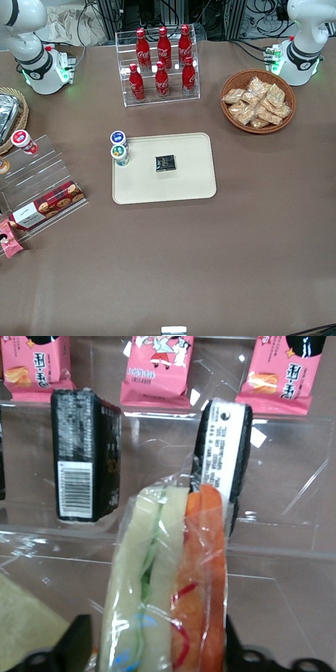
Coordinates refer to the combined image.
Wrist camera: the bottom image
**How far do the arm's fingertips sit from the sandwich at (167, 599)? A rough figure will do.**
4 centimeters

